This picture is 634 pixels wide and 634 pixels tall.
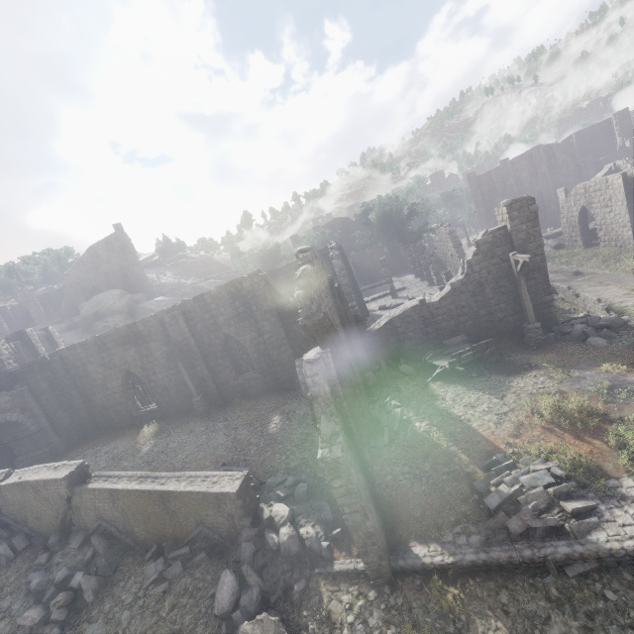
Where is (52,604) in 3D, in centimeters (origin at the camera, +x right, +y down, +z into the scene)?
(-801, 873, 962)

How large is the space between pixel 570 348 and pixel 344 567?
13365 millimetres

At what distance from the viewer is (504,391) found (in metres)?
12.6

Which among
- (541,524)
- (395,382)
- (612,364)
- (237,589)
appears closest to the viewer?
(541,524)

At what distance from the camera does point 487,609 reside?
7016mm

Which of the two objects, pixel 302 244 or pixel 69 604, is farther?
pixel 302 244

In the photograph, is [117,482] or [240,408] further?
[240,408]

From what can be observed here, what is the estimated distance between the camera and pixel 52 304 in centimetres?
5097

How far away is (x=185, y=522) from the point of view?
10.3m

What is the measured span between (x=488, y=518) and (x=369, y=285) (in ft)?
111

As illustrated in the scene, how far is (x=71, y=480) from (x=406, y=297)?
83.4 feet

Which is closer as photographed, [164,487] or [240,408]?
[164,487]

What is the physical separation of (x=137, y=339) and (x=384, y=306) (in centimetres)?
1886

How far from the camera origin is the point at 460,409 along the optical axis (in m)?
12.4

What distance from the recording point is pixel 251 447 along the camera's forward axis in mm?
14336

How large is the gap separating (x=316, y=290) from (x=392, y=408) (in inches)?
246

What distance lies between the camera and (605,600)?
648 centimetres

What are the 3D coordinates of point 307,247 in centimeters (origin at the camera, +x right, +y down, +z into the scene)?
(-38, -279, 1266)

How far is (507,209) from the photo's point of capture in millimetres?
15547

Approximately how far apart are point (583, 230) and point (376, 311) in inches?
819

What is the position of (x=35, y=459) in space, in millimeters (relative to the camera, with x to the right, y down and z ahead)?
(-17670, 8913, 19875)

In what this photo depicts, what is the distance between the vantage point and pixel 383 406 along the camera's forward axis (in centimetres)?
1361

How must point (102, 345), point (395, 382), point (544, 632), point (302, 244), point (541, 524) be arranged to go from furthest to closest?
point (302, 244)
point (102, 345)
point (395, 382)
point (541, 524)
point (544, 632)
